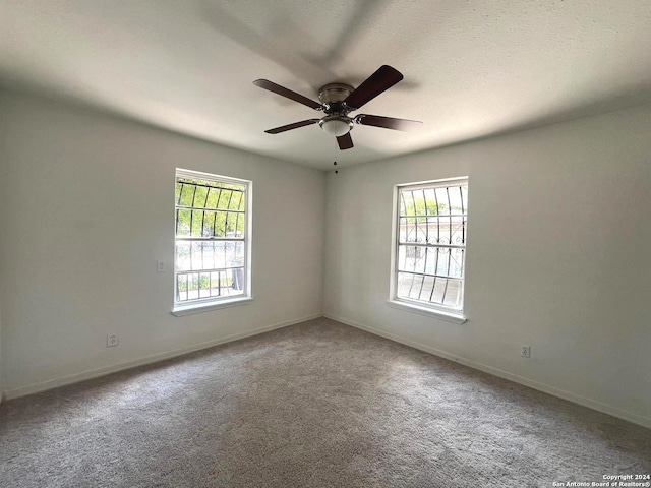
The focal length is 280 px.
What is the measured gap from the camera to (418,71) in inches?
71.0

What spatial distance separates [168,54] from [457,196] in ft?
10.1

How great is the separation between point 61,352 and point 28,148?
1.74 meters

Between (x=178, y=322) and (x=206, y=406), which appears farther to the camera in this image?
(x=178, y=322)

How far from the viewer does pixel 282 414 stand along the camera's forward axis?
218cm

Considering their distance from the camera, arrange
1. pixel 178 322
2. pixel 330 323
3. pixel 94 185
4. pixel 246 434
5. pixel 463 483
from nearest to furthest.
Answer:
pixel 463 483
pixel 246 434
pixel 94 185
pixel 178 322
pixel 330 323

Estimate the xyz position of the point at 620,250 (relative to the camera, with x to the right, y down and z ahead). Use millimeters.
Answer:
(2353, 53, 2262)

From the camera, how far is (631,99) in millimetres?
2076

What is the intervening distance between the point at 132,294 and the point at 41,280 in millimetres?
685

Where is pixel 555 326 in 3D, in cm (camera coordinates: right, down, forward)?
(209, 75, 257)

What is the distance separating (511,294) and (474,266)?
433mm

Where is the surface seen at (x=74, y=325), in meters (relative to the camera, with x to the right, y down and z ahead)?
(-2.26, 0.74, 2.56)

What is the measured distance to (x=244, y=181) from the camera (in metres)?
3.76

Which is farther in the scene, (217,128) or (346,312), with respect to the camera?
(346,312)

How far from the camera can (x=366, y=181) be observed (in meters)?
4.15

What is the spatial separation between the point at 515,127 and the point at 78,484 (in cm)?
409

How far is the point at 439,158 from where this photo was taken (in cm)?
337

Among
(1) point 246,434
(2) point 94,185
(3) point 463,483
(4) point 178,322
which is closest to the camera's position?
(3) point 463,483

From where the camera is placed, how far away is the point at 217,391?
2467 mm

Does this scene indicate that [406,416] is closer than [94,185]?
Yes

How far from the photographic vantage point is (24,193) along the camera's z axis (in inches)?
90.5

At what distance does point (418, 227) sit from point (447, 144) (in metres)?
1.05

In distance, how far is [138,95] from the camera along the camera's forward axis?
2205 millimetres
